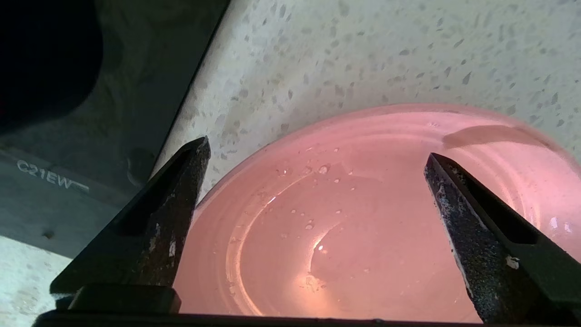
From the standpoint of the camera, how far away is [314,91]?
0.125 meters

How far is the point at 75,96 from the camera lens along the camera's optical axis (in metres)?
0.118

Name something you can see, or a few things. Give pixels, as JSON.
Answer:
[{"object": "wet salmon-pink plate", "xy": [344, 217]}]

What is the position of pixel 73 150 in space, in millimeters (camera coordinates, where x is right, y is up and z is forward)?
(-95, 7, 126)

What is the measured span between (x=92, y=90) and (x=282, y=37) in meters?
0.079

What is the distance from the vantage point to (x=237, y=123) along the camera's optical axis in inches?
5.19

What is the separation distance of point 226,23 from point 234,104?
32 mm

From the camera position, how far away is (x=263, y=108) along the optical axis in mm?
129

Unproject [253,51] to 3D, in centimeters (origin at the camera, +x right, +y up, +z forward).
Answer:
(-1.6, 4.7, 12.1)

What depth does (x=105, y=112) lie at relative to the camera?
12.1 cm

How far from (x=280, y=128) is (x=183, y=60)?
0.048 metres

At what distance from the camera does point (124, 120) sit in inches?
4.86

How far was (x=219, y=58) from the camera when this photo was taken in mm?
122

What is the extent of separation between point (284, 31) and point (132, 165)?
8.8 cm

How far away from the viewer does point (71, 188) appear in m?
0.132
